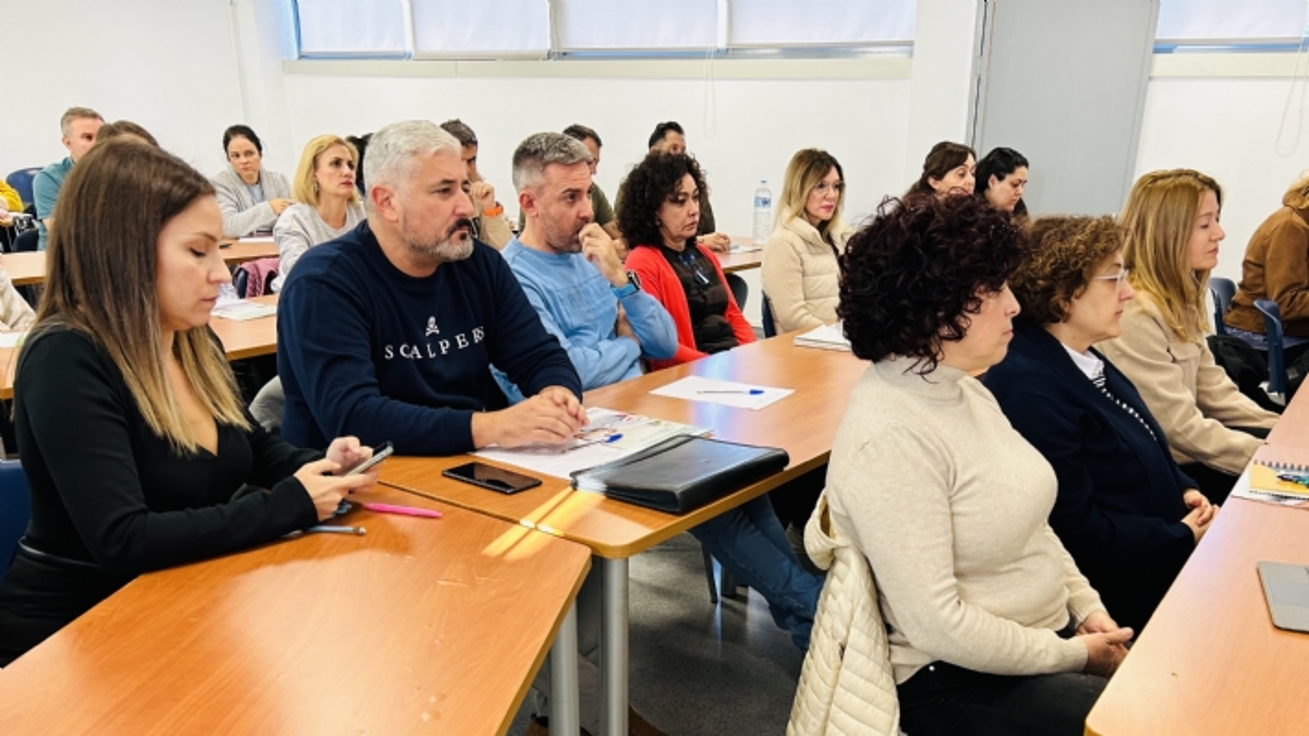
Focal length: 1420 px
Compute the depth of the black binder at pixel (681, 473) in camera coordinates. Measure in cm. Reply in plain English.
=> Looking through the camera, the black binder at pixel (681, 473) is about 214.6 cm away.
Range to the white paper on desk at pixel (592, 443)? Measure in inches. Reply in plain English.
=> The distance from the camera to the white paper on desk at pixel (592, 443) is 93.2 in.
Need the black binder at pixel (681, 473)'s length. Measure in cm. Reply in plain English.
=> At full length, the black binder at pixel (681, 473) measures close to 32.6 cm.
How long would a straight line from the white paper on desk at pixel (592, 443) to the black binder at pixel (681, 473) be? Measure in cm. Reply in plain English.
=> Straight-line distance, the white paper on desk at pixel (592, 443) to the black binder at pixel (681, 473): 27.7 cm.
